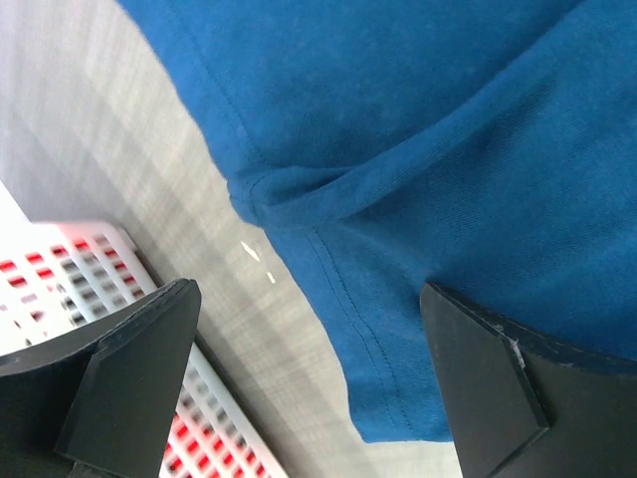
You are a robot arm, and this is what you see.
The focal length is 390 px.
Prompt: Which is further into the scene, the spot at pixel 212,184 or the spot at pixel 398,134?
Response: spot at pixel 212,184

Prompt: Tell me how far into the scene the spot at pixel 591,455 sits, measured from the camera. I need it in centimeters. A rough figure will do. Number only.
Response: 6

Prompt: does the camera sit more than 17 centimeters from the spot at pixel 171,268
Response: yes

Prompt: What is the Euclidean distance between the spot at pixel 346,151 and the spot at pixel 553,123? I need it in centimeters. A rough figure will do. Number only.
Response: 6

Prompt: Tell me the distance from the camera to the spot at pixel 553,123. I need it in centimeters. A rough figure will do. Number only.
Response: 10

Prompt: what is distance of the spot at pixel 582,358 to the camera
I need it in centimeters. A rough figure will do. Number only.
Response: 8

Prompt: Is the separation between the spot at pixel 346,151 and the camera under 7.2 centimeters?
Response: no

